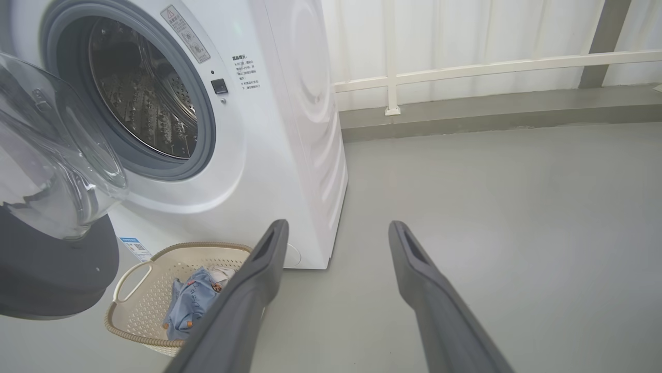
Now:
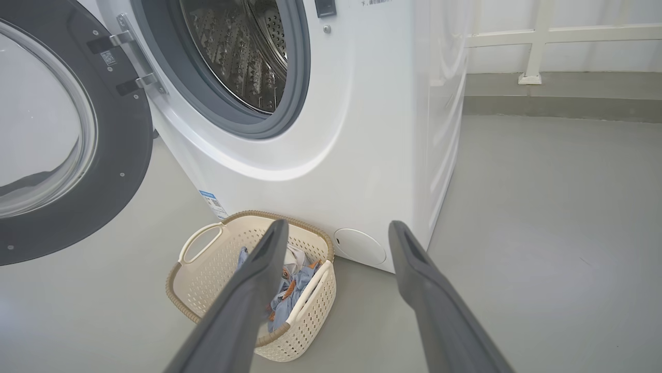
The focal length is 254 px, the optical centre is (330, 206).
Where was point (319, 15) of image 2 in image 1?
[216, 92]
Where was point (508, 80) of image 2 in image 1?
[378, 113]
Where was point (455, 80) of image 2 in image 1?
[326, 121]
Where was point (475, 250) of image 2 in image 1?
[367, 240]
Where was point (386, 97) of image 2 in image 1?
[270, 141]
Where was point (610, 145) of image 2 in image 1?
[448, 152]
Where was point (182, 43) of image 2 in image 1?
[96, 107]
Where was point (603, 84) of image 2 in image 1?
[440, 109]
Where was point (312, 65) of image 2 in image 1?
[216, 122]
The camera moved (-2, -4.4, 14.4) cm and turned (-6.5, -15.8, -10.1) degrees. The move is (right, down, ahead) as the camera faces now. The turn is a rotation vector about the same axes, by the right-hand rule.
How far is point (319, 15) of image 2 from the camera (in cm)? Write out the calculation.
Match in image 1: (216, 92)
Lens distortion: small
Corrected for the turn = (216, 92) rotated by (6.5, 15.8, 10.1) degrees = (311, 53)
Disparity in y = 53 − 15 = 38 px
Pixels from centre = 53 − 206 = -153 px
Depth = (focal length × move down − pixels from centre × move ahead) / disparity = (254 × (-4.4) − (-153) × 14.4) / 38 = (-1117.6 − (-2203.2)) / 38 = 1085.6 / 38 = 28.6 cm
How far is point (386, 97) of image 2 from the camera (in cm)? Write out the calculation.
Match in image 1: (270, 141)
Lens distortion: small
Corrected for the turn = (270, 141) rotated by (6.5, 15.8, 10.1) degrees = (355, 107)
Disparity in x = 355 − 386 = -31 px
Pixels from centre = 355 − 330 = 25 px
Depth = (focal length × move right − pixels from centre × move ahead) / disparity = (254 × (-2) − 25 × 14.4) / (-31) = (-508 − 360) / (-31) = -868 / (-31) = 28.0 cm
